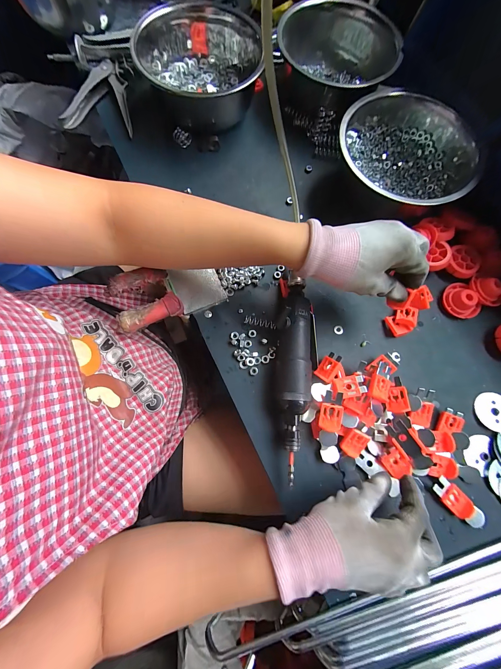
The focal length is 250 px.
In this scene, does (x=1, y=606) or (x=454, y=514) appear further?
(x=454, y=514)

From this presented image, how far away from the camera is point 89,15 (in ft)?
1.395

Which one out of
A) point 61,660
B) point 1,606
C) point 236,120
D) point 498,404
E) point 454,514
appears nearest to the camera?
point 1,606

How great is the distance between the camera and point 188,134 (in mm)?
392

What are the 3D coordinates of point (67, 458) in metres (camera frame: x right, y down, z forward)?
(-0.144, 0.097, 0.197)

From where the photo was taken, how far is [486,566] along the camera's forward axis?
275 mm

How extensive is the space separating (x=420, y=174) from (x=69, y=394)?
0.526m

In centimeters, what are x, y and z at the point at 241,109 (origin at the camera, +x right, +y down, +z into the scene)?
(-1.4, -35.3, 39.1)

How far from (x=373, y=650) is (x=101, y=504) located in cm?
31.2

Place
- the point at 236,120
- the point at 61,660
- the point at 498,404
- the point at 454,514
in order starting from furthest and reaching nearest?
the point at 236,120 > the point at 498,404 > the point at 454,514 > the point at 61,660

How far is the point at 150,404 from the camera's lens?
29.9cm

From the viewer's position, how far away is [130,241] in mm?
264

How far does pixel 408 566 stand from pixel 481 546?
0.157 metres

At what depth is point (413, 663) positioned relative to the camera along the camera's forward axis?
25.3 cm

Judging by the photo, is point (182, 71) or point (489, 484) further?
point (182, 71)

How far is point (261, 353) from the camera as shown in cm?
32.4

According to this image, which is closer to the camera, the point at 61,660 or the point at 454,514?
the point at 61,660

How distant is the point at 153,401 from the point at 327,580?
0.781ft

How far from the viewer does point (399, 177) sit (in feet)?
1.254

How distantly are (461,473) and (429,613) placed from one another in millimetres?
146

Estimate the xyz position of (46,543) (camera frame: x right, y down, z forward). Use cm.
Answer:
(-14.1, 14.4, 17.2)

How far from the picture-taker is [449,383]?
32.4cm

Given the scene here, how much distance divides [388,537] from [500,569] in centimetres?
18.8
